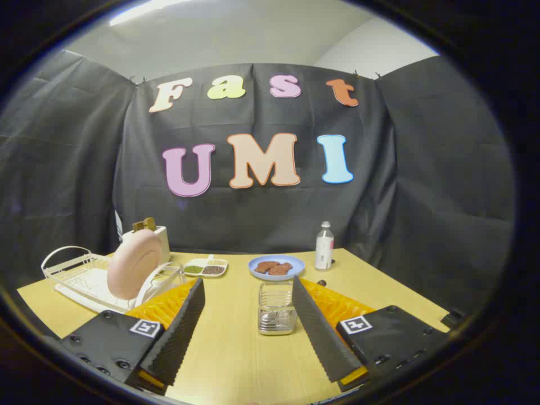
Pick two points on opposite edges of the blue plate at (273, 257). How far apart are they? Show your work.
Actual size ≈ 19.8 cm
Opposite edges: (249, 268), (304, 268)
Size in the image = 304 − 249 = 55 px
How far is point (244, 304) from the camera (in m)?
0.420
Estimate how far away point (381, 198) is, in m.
0.852
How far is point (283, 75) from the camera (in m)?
0.892
